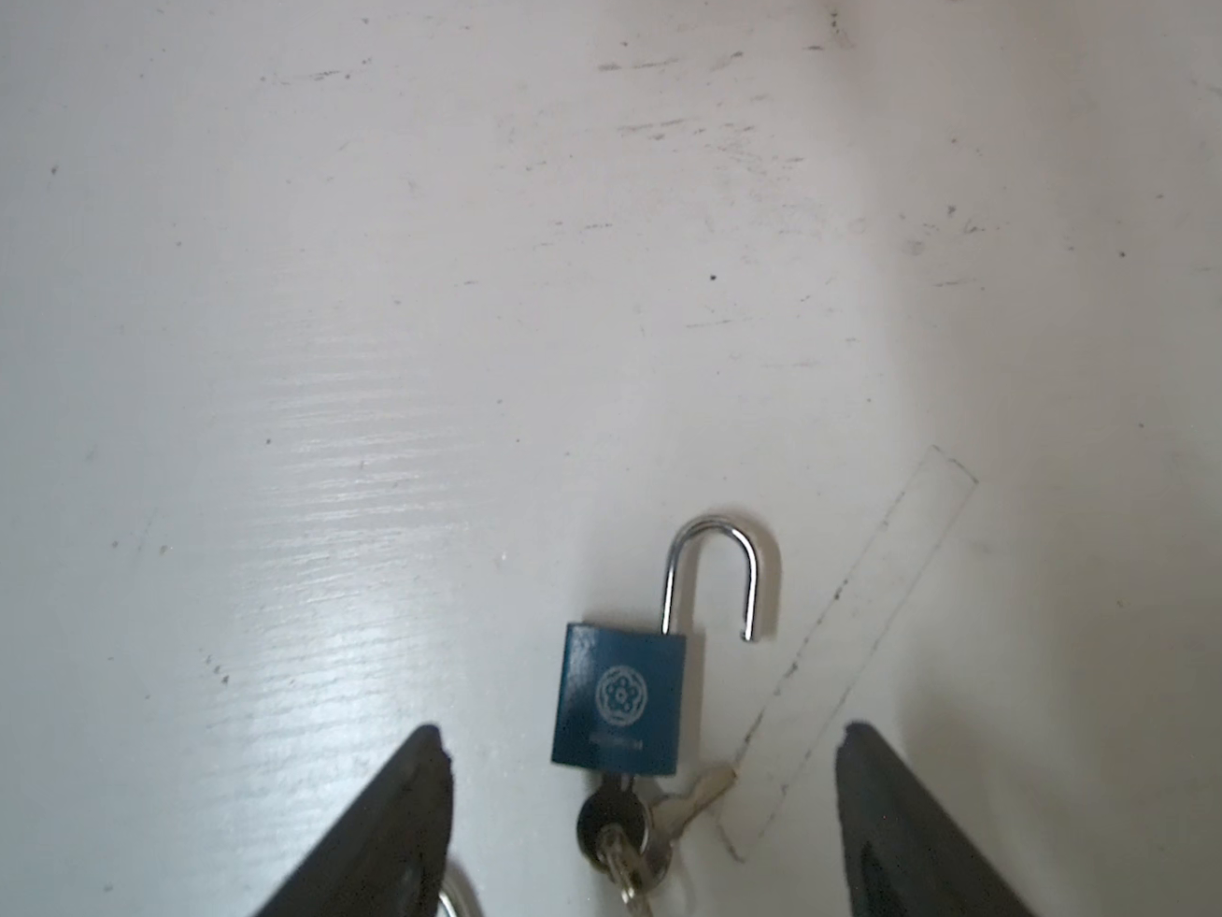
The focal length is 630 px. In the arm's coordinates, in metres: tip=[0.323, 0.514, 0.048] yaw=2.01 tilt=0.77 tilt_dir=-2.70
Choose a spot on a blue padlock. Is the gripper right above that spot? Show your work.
Blue padlock: at (623, 696)
Where the gripper would land: (638, 727)
Offset right in the picture ≈ -0.003 m
Offset up in the picture ≈ 0.006 m
Picture right, in the arm's axes = (cos(yaw), sin(yaw)) = (cos(2.01), sin(2.01)) = (-0.425, 0.905)
Picture up, in the arm's axes = (-sin(yaw), cos(yaw)) = (-0.905, -0.425)
Move = offset right * picture right + offset up * picture up = -0.003 * (-0.425, 0.905) + 0.006 * (-0.905, -0.425) = (-0.004, -0.005) m
Target = tip + move = (0.323, 0.514) + (-0.004, -0.005) = (0.319, 0.509) m
Length of the move = sqrt((-0.004)^2 + (-0.005)^2) = 0.006 m
Lined up (within 0.02 m)? 0.006 < 0.02, so yes
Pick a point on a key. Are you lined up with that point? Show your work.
Key: at (611, 821)
Where the gripper would land: (638, 727)
Offset right in the picture ≈ -0.005 m
Offset up in the picture ≈ -0.016 m
Picture right, in the arm's axes = (cos(yaw), sin(yaw)) = (cos(2.01), sin(2.01)) = (-0.425, 0.905)
Picture up, in the arm's axes = (-sin(yaw), cos(yaw)) = (-0.905, -0.425)
Move = offset right * picture right + offset up * picture up = -0.005 * (-0.425, 0.905) + (-0.016) * (-0.905, -0.425) = (0.017, 0.002) m
Target = tip + move = (0.323, 0.514) + (0.017, 0.002) = (0.340, 0.516) m
Length of the move = sqrt(0.017^2 + 0.002^2) = 0.017 m
Lined up (within 0.02 m)? 0.017 < 0.02, so yes
